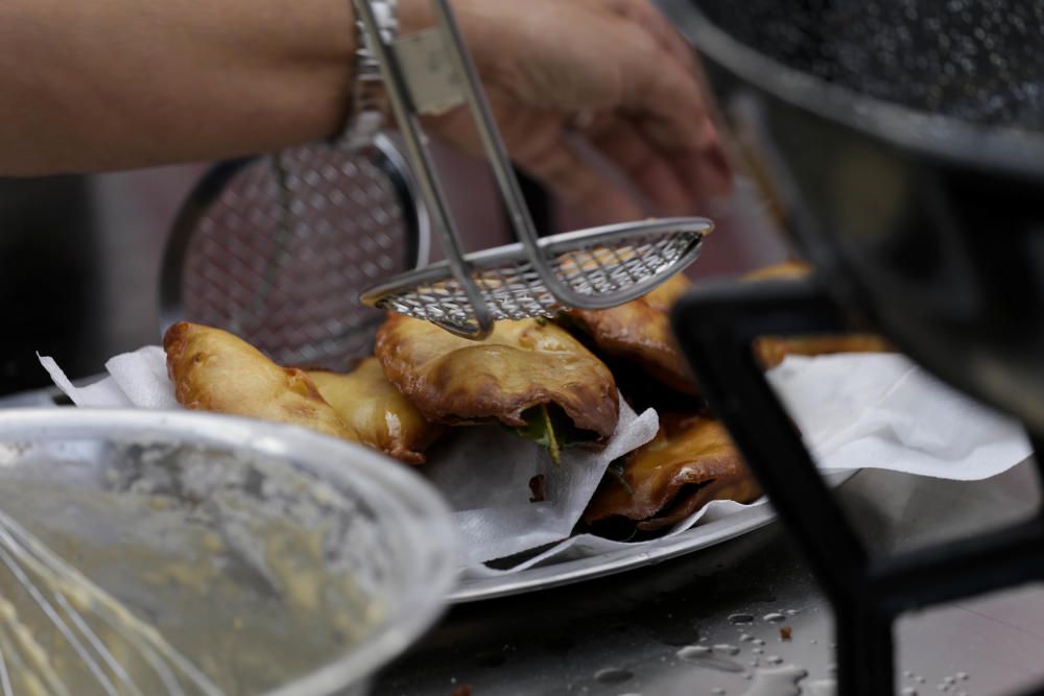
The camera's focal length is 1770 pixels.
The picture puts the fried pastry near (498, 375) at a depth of 23.8 inches.
